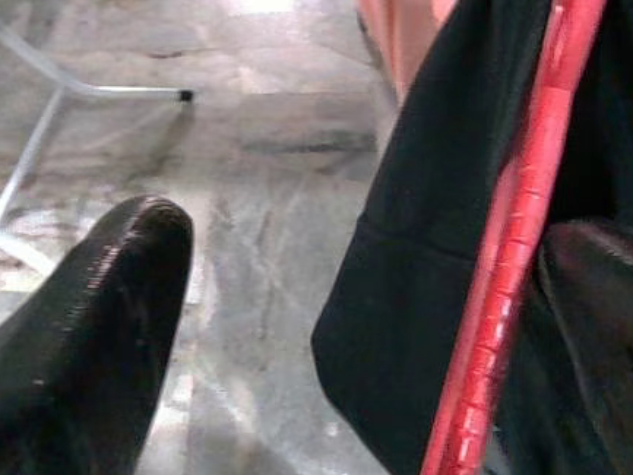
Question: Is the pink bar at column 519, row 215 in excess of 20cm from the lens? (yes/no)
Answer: no

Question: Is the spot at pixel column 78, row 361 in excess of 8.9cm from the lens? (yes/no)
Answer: no

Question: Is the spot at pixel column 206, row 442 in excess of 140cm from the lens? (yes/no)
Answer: no

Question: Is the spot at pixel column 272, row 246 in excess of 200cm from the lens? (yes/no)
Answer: no

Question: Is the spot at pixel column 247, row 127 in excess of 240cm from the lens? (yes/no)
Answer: no

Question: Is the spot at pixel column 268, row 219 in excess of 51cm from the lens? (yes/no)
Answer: yes

